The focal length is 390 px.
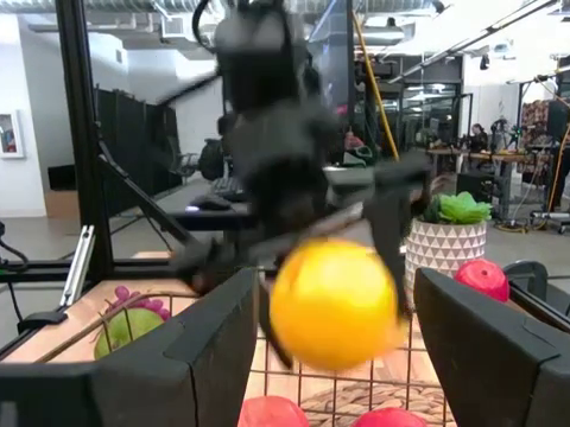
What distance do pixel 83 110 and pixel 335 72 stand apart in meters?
0.63

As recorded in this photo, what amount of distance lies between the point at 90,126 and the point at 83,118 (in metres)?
0.02

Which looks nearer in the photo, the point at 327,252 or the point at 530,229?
the point at 327,252

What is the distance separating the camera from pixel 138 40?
4.55m

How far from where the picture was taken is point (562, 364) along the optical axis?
54 millimetres

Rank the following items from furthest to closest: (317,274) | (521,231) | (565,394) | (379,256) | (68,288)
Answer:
(521,231) → (68,288) → (379,256) → (317,274) → (565,394)

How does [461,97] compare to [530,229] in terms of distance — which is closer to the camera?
[530,229]

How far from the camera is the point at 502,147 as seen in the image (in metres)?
4.64

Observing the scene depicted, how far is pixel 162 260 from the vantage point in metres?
0.79

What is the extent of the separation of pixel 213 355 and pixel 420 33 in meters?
5.51

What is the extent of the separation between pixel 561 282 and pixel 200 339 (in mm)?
3239

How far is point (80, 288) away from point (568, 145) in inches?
180.16

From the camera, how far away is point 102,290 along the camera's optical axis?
2.278ft

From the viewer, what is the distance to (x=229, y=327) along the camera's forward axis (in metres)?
0.07

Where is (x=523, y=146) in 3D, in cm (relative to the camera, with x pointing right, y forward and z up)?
(278.7, 433.3, 78.5)

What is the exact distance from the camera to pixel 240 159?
23.9cm

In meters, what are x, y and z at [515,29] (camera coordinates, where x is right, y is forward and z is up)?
(2.921, 4.684, 2.337)

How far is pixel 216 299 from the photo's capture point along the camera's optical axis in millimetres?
83

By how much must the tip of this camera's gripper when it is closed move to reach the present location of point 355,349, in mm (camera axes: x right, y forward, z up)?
(16, 68, -44)

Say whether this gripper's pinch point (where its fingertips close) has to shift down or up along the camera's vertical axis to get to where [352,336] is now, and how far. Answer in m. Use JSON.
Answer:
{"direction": "down", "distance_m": 0.037}

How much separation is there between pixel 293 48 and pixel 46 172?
16.809ft

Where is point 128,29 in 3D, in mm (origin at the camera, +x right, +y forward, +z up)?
(-1780, 4510, 2112)

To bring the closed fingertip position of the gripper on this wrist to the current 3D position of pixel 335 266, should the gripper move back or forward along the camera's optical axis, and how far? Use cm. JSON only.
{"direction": "forward", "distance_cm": 7.8}

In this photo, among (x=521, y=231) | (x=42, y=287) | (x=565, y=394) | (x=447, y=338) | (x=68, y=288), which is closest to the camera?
(x=565, y=394)

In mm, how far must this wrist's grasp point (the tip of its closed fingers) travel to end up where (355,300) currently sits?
74

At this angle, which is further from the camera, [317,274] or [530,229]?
[530,229]

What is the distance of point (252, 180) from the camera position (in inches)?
9.49
